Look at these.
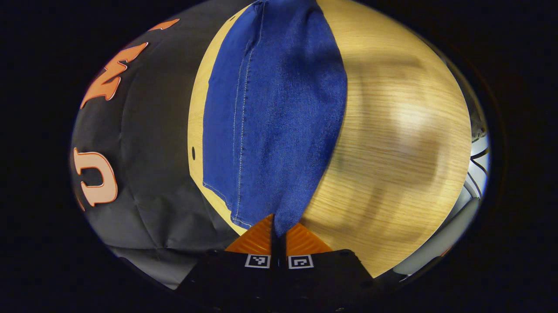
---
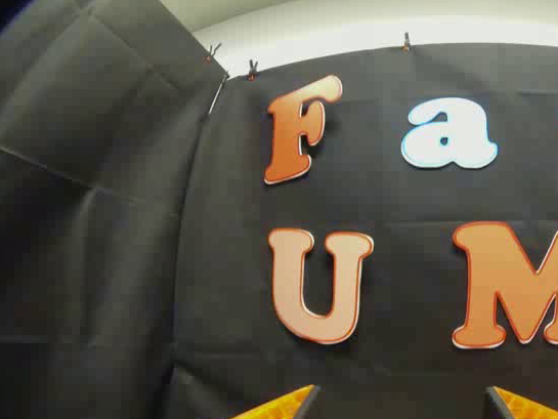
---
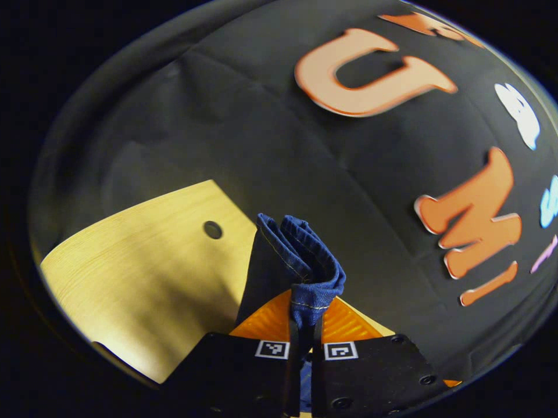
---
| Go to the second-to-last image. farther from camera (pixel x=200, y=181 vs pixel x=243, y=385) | Pixel x=200, y=181. |
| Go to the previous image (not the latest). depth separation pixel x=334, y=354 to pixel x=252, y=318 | 122 mm. |
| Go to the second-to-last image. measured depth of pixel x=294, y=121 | 932 mm. |
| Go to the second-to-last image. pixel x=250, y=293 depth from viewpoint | 859 mm. |
